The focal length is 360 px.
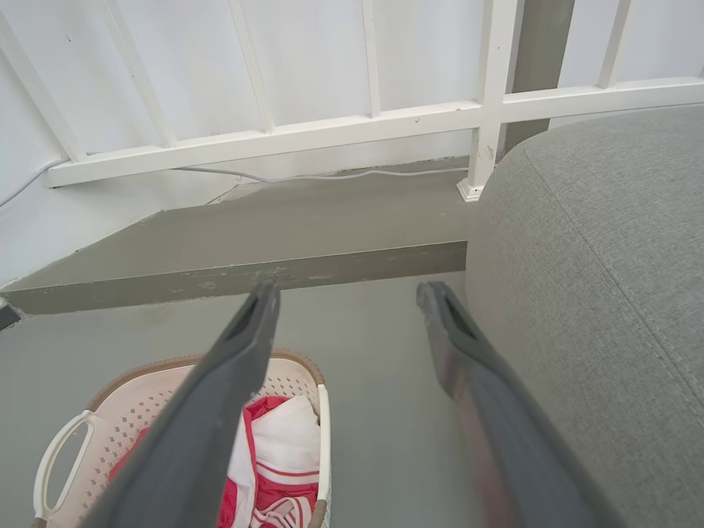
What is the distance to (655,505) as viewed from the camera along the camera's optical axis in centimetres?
16.7

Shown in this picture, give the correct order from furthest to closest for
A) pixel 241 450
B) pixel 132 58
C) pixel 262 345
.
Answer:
pixel 132 58 > pixel 241 450 > pixel 262 345

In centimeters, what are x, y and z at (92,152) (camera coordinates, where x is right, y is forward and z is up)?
(-54.5, 72.2, 23.5)

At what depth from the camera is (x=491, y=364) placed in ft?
0.253

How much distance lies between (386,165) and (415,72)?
22.2 centimetres

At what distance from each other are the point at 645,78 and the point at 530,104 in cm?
26.1

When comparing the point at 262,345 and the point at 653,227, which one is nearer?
the point at 262,345

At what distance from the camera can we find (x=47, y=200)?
69.7cm

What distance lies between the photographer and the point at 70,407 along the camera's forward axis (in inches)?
22.25

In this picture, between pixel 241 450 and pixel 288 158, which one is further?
pixel 288 158

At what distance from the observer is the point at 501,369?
76 mm

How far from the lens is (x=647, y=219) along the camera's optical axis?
0.243m

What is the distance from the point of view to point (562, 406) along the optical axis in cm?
24.0

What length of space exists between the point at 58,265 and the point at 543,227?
0.917 m

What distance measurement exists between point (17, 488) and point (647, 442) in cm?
73.2

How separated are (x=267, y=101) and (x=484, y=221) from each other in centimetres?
43.7

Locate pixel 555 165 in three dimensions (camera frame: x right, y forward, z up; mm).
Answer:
(184, 325, 89)

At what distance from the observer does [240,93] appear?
83.6 centimetres

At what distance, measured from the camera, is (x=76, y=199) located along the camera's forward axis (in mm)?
737

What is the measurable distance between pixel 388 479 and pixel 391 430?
6.0cm

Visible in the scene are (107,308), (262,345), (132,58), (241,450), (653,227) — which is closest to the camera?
(262,345)

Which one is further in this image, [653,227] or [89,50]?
[89,50]

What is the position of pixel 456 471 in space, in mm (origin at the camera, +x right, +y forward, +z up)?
(127, 432, -250)
